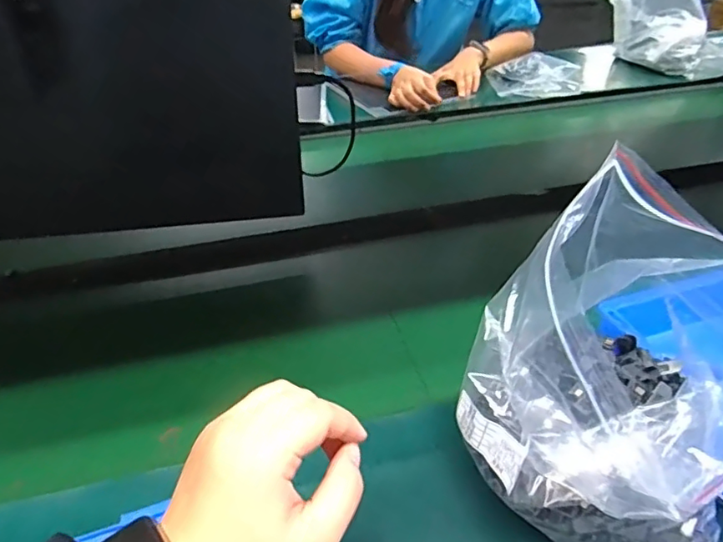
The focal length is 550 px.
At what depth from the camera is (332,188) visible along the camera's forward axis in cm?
88.3

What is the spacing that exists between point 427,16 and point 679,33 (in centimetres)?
56.7

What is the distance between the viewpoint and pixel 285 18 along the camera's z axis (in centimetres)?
59.5

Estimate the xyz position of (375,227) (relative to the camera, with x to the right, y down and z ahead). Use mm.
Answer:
(20, -63, 786)

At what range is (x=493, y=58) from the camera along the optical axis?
1.269m

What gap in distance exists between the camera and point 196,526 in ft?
0.783

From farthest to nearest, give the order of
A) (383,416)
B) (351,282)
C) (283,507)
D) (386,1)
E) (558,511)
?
(386,1) > (351,282) > (383,416) > (558,511) > (283,507)

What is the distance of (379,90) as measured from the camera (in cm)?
122.9

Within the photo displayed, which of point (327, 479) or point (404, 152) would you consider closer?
point (327, 479)

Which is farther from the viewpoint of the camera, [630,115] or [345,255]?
[630,115]

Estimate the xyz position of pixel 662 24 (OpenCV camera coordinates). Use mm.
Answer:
(700, -574, 1275)

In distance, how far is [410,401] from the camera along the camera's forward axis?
51.4cm

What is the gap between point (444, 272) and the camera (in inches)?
27.34

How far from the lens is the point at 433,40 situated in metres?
1.345

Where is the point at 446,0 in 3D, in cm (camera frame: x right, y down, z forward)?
(20.1, -64.4, 130.3)

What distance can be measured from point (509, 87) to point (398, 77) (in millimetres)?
249

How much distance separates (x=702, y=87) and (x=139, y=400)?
132.3 cm

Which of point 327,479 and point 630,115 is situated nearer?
point 327,479

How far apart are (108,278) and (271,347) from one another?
0.227 m

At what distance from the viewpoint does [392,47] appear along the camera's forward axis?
132.8 cm

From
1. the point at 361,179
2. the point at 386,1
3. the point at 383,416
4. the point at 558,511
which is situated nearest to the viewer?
the point at 558,511

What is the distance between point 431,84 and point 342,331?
0.691 metres

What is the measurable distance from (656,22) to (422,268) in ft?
3.381
